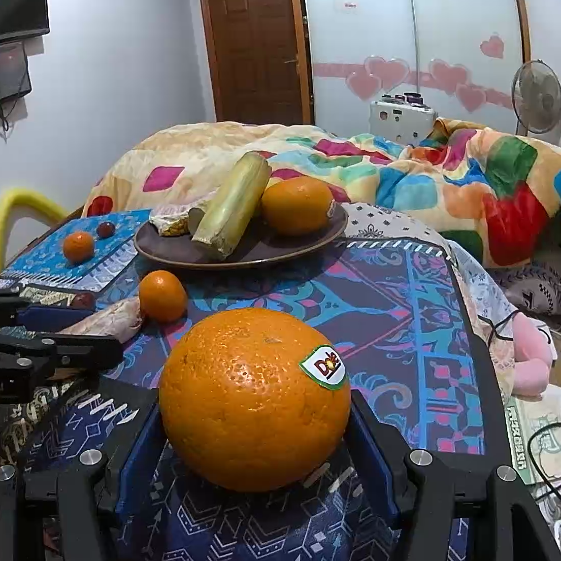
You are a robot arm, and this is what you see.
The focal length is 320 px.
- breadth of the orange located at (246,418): 0.062 metres
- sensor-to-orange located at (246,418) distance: 0.084 metres
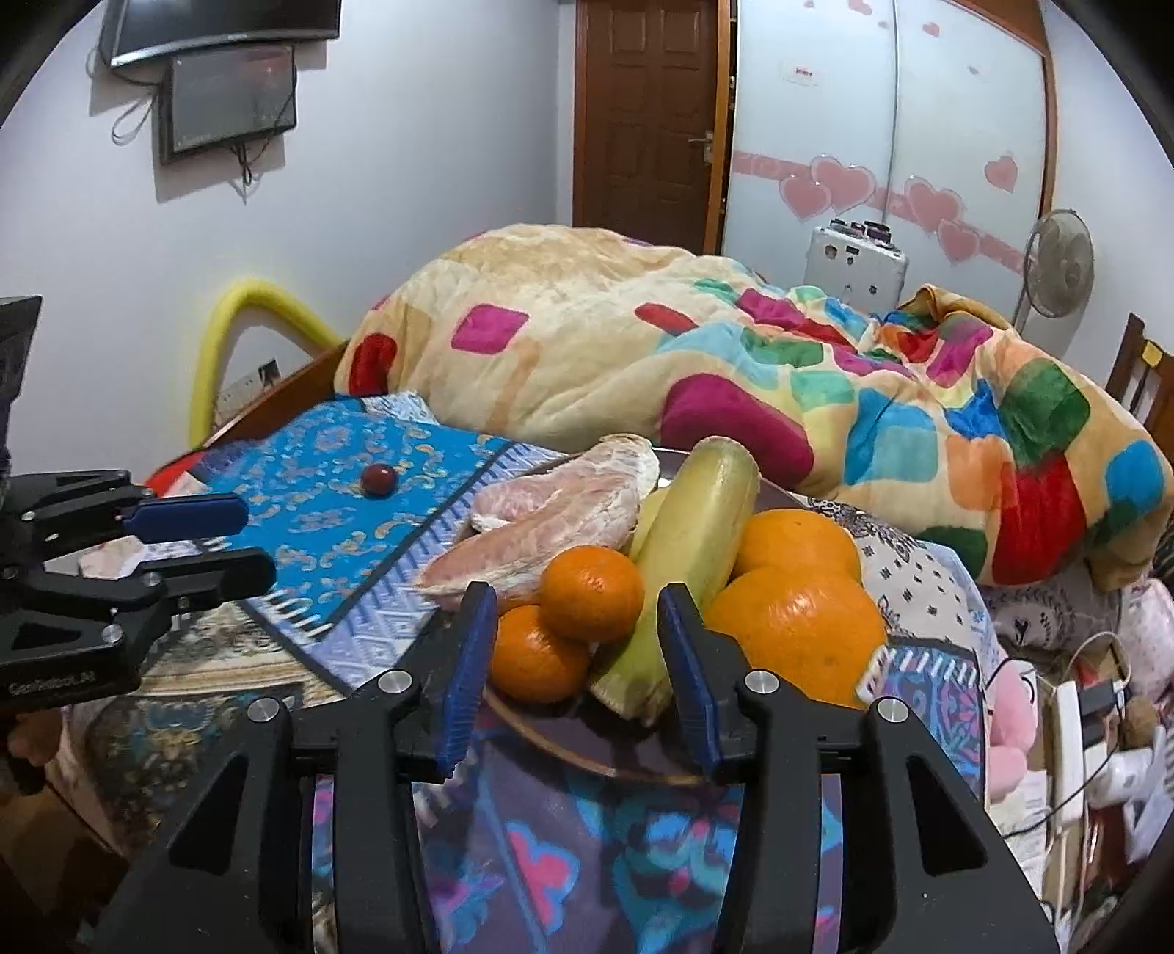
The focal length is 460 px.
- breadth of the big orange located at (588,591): 0.033 metres
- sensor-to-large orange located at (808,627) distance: 0.109 metres
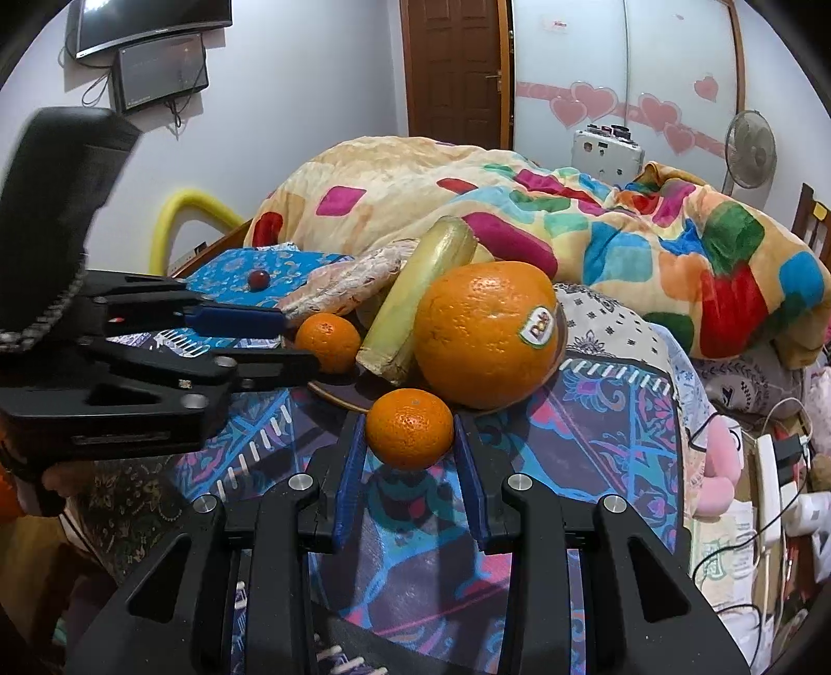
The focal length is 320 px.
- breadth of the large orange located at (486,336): 0.061 metres
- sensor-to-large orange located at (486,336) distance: 0.120 metres
